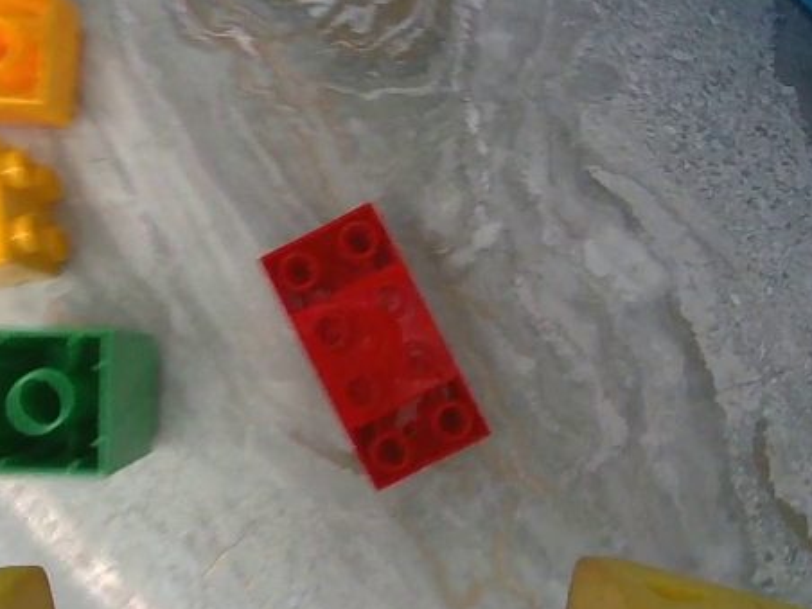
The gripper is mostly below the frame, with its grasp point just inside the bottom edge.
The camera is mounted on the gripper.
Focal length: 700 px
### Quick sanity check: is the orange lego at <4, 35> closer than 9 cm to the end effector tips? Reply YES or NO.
NO.

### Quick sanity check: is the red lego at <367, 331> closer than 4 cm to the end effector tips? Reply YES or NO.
NO.

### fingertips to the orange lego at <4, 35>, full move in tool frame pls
Left 7.6 cm / up 6.5 cm / forward 12.1 cm.

